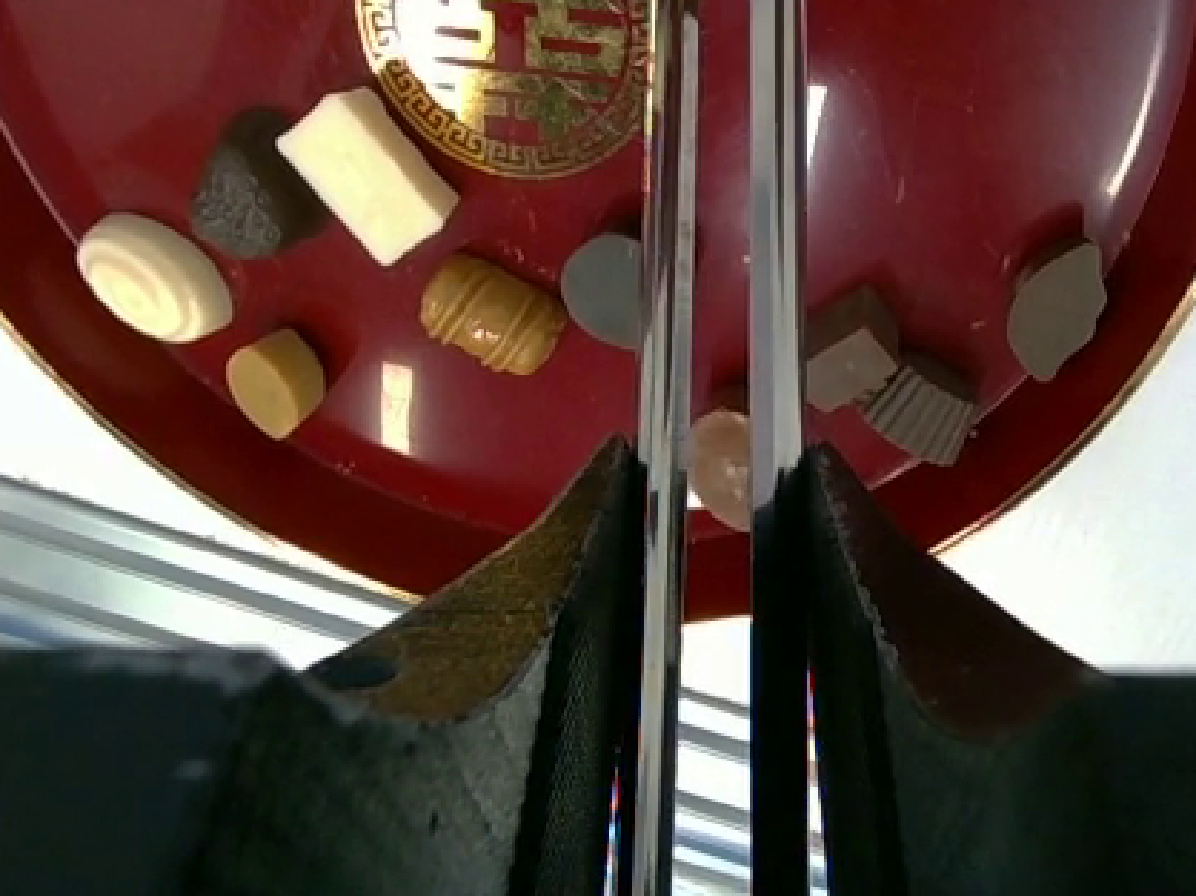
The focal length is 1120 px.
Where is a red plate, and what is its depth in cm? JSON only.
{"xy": [1025, 78], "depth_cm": 22.7}
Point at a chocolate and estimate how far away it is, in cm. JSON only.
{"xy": [256, 207], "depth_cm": 25.5}
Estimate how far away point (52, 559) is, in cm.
35.4
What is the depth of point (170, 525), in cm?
33.8
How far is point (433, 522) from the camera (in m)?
0.308
